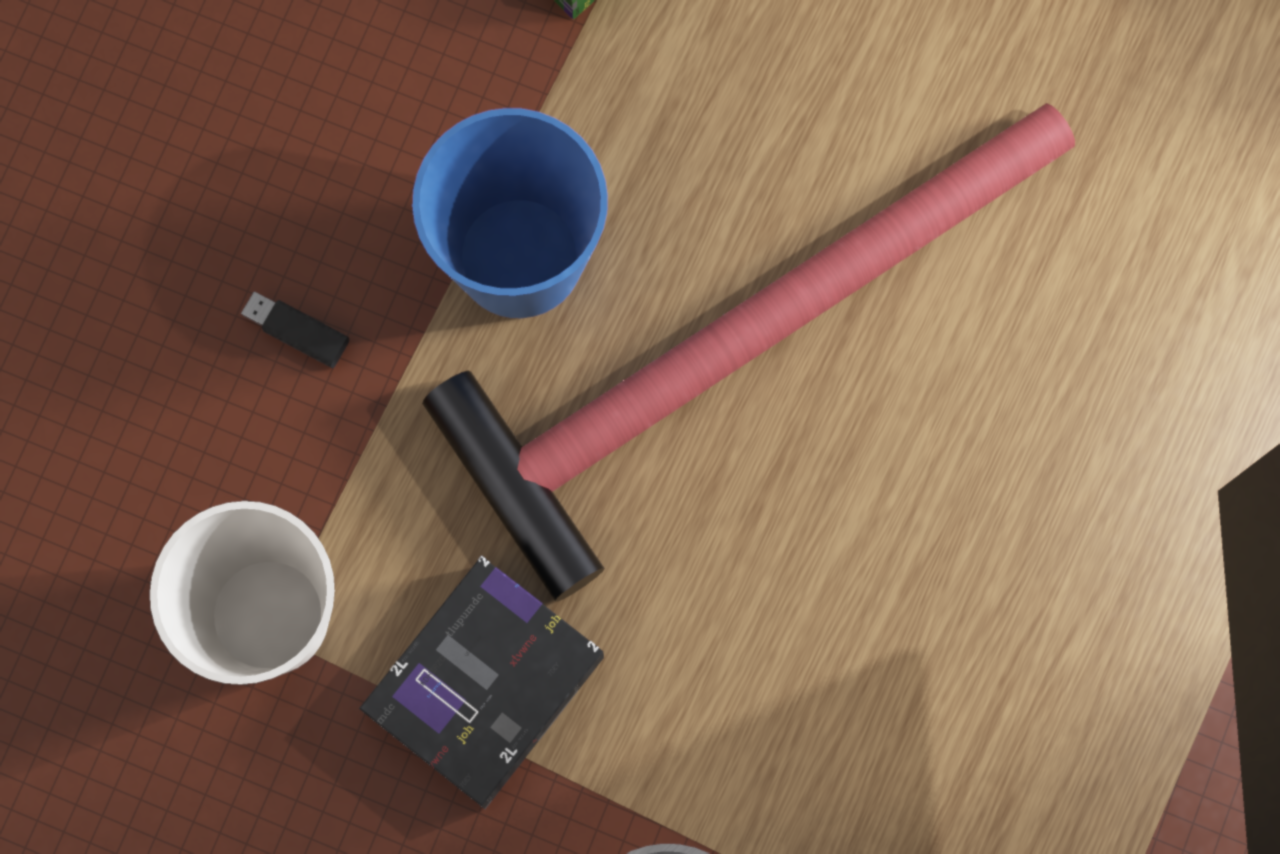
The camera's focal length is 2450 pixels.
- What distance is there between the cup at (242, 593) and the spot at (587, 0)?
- Around 32.3 centimeters, point to point.
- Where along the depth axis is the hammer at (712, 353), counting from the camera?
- Looks like 111.5 centimeters.
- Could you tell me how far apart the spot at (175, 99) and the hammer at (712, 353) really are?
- approx 28.6 centimeters
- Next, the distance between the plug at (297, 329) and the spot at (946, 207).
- roughly 30.5 centimeters
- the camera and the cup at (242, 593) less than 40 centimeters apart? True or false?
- false
